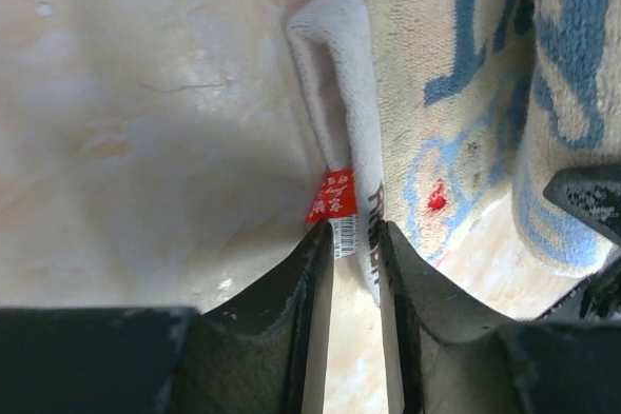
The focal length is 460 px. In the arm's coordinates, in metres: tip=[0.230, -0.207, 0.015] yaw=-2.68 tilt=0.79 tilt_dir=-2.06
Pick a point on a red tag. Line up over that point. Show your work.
Red tag: pixel (335, 197)
Going straight down, the gripper lands at: (354, 232)
Error right in the picture: about -0.007 m
Error up in the picture: about 0.016 m
Picture right, in the arm's axes = (cos(yaw), sin(yaw)) = (cos(-2.68), sin(-2.68)) = (-0.895, -0.445)
Picture up, in the arm's axes = (-sin(yaw), cos(yaw)) = (0.445, -0.895)
Move = error right * picture right + error up * picture up = -0.007 * (-0.895, -0.445) + 0.016 * (0.445, -0.895) = (0.013, -0.011) m
New position = tip + move = (0.230, -0.207) + (0.013, -0.011) = (0.243, -0.218) m
Length of the move = sqrt(0.013^2 + (-0.011)^2) = 0.017 m
Lined up before moving (within 0.02 m)? 0.017 < 0.02, so yes
